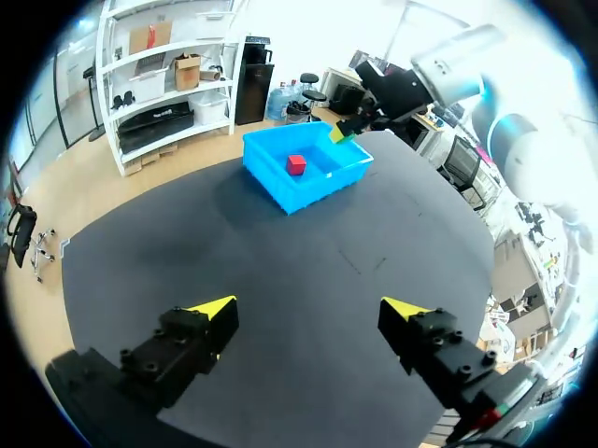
<question>For the log: distance between point [306, 204] and point [277, 374], in millimeters? Roughly is fine. Number only.</question>
<answer>274</answer>
<question>closest to cam between point [363, 108] and point [277, 374]?</question>
<answer>point [277, 374]</answer>
<question>Could you check if point [306, 204] is closer to the camera than 700 mm? Yes or no?</question>
<answer>yes</answer>
